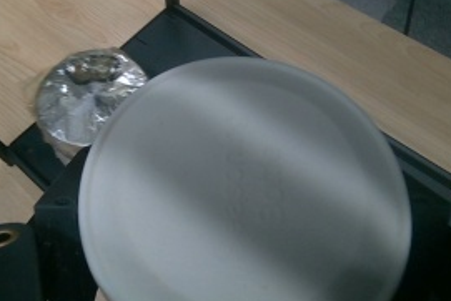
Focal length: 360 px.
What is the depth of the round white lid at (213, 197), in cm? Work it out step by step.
Physical span ≈ 6.4 cm
Opposite edges: (79, 197), (408, 197)
Span in the image = 408 - 79 = 329 px
Depth = focal length · physical span / span in the image = 360 · 6.4 / 329 = 7.0 cm
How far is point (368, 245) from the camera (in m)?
0.066
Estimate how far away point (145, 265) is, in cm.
6.5
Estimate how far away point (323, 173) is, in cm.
7.1
